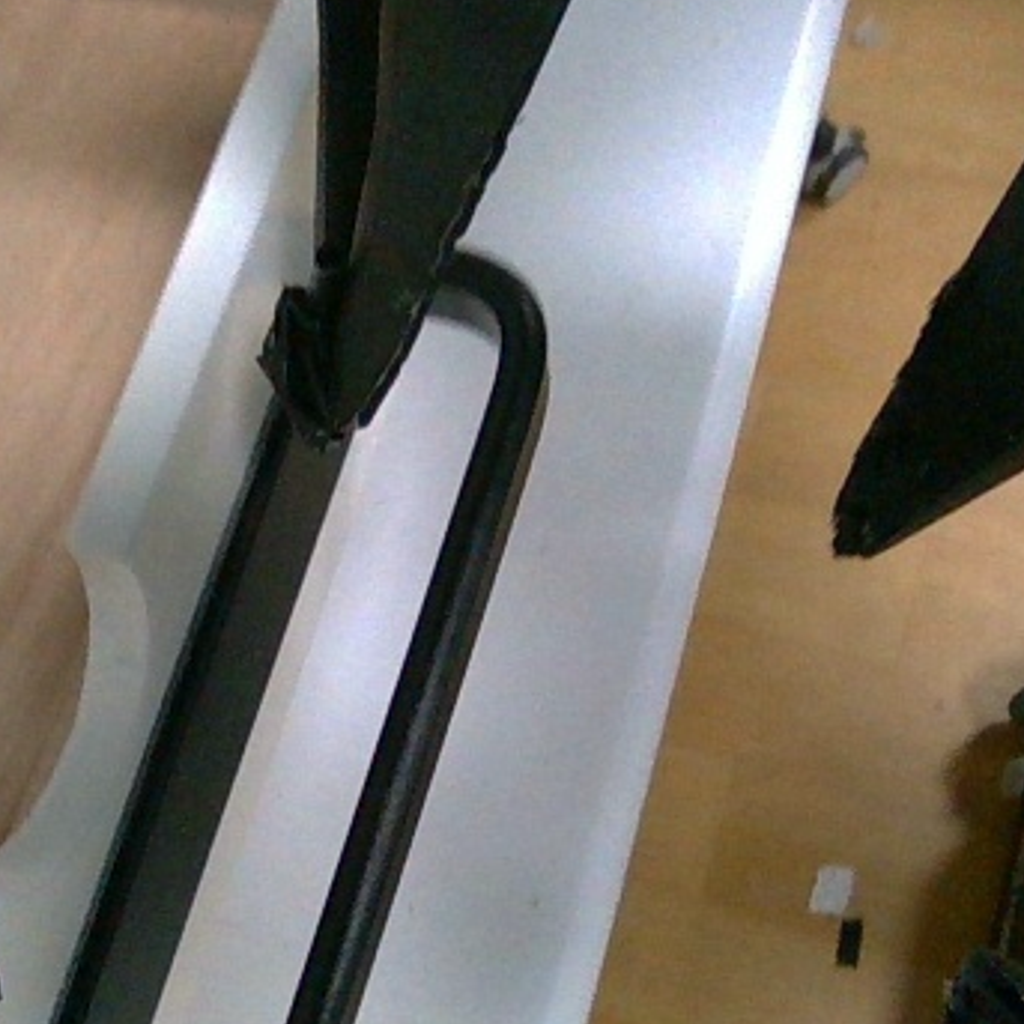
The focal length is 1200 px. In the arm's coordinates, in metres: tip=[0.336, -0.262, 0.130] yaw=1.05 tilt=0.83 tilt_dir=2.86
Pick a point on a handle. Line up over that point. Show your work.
Handle: pixel (392, 819)
Spot straight below the gripper: (578, 999)
Offset right in the image ≈ -0.015 m
Offset up in the image ≈ 0.019 m
Image right, in the arm's axes = (cos(yaw), sin(yaw)) = (cos(1.05), sin(1.05)) = (0.498, 0.867)
Image up, in the arm's axes = (-sin(yaw), cos(yaw)) = (-0.867, 0.498)
Move = offset right × image right + offset up × image up = -0.015 × (0.498, 0.867) + 0.019 × (-0.867, 0.498) = (-0.024, -0.004) m
Goal = tip + move = (0.336, -0.262) + (-0.024, -0.004) = (0.312, -0.266) m
Length of the move = √((-0.024)² + (-0.004)²) = 0.024 m
Already lined up (within 0.02 m)? 0.024 ≥ 0.02, so no
